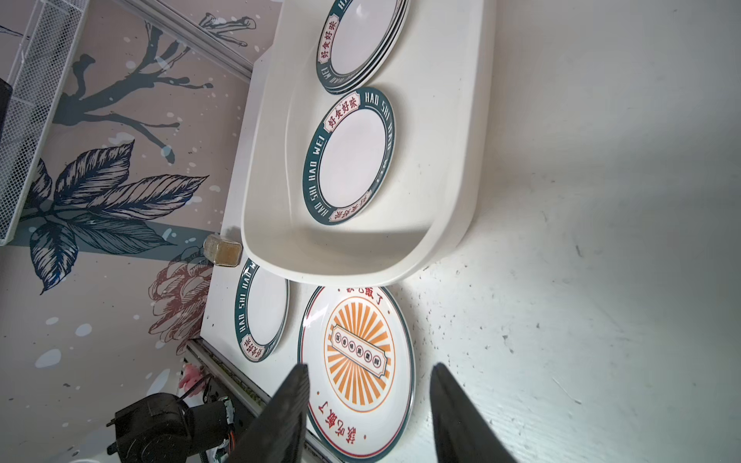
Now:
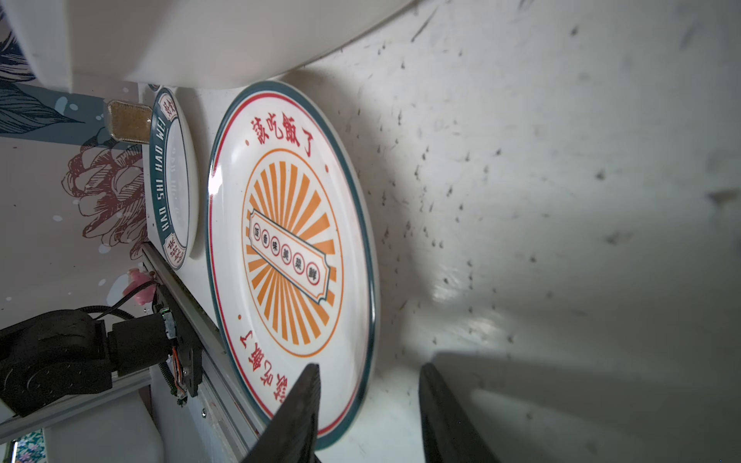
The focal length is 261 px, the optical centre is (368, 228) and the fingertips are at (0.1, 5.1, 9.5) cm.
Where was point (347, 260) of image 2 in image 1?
[399, 355]
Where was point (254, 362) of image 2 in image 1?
[329, 422]
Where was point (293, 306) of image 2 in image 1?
[362, 381]
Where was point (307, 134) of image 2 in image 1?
[379, 295]
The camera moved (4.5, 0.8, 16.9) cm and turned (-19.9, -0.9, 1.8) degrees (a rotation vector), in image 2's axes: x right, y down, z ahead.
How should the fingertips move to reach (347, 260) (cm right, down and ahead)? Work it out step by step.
Match in image 1: (399, 355)
Lens distortion: small
With the camera's turn undone = (399, 355) rotated by (19.9, 0.9, -1.8) degrees = (402, 255)
Disparity in x = 402 - 347 = 55 px
Pixels from centre = 402 - 368 = 34 px
Depth = (focal length × move right - pixels from centre × move ahead) / disparity = (261 × 4.5 - 34 × 16.9) / 55 = (1174.5 - 574.6) / 55 = 599.9 / 55 = 10.9 cm
Right of the camera = (x - centre x) × depth / focal length = (347 - 368) × 10.9 / 261 = -0.9 cm
Down from the camera = (y - centre y) × depth / focal length = (260 - 228) × 10.9 / 261 = 1.3 cm
From the fingertips = (right, down, depth) - fingertips = (-0.9, 1.3, 10.9) - (0.1, 5.1, 9.5) = (-1.0, -3.8, 1.4) cm
Is that point where the fingertips would close? no
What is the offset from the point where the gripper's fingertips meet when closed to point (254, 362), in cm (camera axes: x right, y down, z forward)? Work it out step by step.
Match in image 1: (329, 422)
Lens distortion: small
With the camera's turn undone = (329, 422) rotated by (19.9, 0.9, -1.8) degrees = (343, 307)
Disparity in x = 343 - 254 = 89 px
Pixels from centre = 343 - 368 = -25 px
Depth = (focal length × move right - pixels from centre × move ahead) / disparity = (261 × 4.5 - (-25) × 16.9) / 89 = (1174.5 - (-422.5)) / 89 = 1597 / 89 = 17.9 cm
Right of the camera ≈ -7.9 cm
Down from the camera ≈ 8.6 cm
From the fingertips = (right, down, depth) - fingertips = (-7.9, 8.6, 17.9) - (0.1, 5.1, 9.5) = (-8.0, 3.5, 8.4) cm
Is that point where the fingertips would close? no
